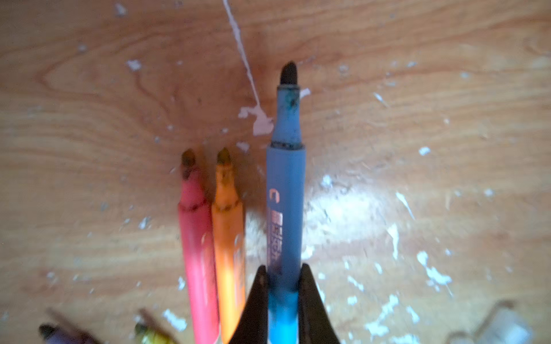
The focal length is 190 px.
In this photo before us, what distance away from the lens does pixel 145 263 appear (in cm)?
11.6

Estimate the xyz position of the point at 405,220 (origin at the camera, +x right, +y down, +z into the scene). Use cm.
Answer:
(7.2, 2.9, 11.1)

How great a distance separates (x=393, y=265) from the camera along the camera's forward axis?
121 mm

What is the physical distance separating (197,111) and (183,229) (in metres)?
0.05

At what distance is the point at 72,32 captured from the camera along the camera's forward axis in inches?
3.08

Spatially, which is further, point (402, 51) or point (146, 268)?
point (146, 268)

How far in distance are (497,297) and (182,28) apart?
0.785 feet

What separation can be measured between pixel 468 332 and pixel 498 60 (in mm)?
175

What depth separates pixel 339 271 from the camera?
0.399 feet

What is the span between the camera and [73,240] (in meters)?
0.11

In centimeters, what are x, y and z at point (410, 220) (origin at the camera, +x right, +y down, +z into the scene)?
(7.5, 3.0, 11.1)

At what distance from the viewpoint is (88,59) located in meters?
0.08

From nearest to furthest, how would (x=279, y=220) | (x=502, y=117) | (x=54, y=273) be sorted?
(x=279, y=220) < (x=502, y=117) < (x=54, y=273)

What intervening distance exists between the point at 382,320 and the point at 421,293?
0.03 meters

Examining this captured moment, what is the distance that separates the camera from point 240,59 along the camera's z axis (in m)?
0.08

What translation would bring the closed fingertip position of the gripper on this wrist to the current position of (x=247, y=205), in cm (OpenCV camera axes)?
(-1.7, -3.1, 1.1)

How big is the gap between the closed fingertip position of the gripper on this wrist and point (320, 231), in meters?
0.03

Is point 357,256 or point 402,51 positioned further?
point 357,256

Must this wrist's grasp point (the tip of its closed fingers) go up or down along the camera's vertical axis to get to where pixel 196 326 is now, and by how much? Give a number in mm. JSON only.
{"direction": "down", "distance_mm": 40}

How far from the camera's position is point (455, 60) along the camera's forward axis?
0.09 metres

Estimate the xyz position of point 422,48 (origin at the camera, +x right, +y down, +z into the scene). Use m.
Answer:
(0.061, -0.047, 0.083)

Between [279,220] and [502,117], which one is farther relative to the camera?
[502,117]

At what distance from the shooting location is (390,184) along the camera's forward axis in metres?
0.10

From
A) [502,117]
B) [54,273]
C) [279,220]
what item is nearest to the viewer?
[279,220]

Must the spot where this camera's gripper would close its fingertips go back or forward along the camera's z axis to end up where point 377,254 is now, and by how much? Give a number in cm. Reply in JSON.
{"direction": "forward", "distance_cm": 2.4}

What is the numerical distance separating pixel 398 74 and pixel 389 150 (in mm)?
33

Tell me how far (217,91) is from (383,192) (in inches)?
3.79
